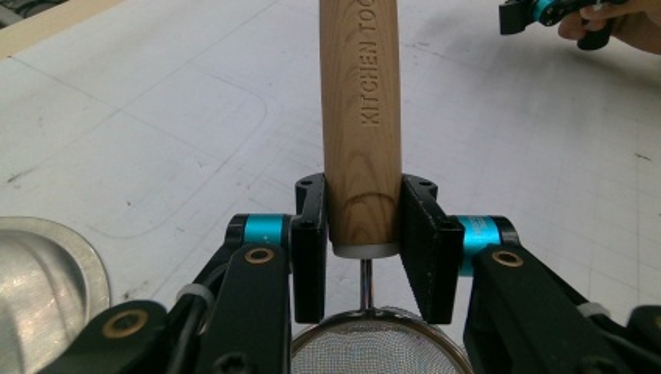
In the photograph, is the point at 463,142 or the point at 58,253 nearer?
the point at 58,253

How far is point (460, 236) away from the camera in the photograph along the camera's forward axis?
0.240ft

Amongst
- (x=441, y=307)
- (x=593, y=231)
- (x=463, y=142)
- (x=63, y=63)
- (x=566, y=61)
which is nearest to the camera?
(x=441, y=307)

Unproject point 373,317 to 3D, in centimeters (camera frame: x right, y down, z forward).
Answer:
(1.1, 3.5, 9.0)

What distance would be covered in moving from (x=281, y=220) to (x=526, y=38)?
1.216 feet

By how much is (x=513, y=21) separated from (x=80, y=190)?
31.0 cm

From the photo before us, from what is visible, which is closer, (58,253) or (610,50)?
(58,253)

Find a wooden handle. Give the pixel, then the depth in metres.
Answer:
(362, 117), 0.082 metres

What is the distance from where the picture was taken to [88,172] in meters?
0.217

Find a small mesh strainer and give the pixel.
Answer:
[374,343]

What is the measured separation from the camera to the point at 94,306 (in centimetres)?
16.6

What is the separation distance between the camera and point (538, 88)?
29.2 cm

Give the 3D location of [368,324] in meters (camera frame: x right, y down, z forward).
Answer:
(0.010, 0.037, 0.090)

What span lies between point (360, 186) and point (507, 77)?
28.1 cm

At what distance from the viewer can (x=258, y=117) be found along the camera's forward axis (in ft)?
0.834

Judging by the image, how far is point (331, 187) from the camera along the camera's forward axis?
0.087 metres

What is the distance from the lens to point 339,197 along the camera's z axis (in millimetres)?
86

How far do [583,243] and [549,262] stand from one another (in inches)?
1.14

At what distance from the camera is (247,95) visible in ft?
0.882
